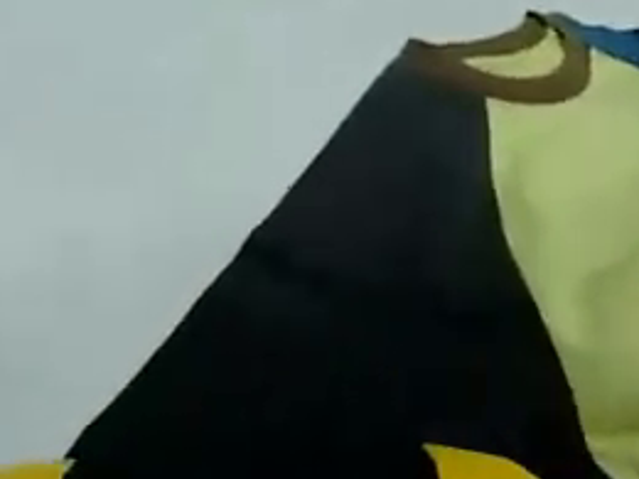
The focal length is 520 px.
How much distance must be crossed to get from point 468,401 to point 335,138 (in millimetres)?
113

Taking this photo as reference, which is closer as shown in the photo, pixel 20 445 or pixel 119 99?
pixel 20 445

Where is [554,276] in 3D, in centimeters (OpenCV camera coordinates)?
(8.4, 1.3, 17.2)

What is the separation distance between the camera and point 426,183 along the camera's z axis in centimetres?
19.3

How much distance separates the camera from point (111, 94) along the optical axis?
21.6 cm

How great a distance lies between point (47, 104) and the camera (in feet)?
0.688

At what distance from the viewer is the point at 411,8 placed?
0.293 meters

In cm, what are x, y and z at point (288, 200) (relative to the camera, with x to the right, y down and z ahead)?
(-1.1, -1.4, 18.1)

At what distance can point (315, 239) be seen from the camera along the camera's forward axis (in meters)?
0.172

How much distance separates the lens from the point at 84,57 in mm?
235

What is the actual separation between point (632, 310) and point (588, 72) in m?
0.161

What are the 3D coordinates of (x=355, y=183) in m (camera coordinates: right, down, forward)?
(0.013, -0.020, 0.190)

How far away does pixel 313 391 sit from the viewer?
14.0cm

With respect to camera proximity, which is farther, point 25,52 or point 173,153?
point 25,52

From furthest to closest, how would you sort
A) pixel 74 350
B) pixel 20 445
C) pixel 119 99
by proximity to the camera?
pixel 119 99
pixel 74 350
pixel 20 445

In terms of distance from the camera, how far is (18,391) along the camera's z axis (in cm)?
12.9

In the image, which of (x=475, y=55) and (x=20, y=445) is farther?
(x=475, y=55)

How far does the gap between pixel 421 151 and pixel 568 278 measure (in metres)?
0.076

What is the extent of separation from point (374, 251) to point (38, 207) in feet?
0.401

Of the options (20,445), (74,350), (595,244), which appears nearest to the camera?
(20,445)

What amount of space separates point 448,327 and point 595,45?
9.73 inches

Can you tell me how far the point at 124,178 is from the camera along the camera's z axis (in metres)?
0.185

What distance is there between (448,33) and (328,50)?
79 millimetres
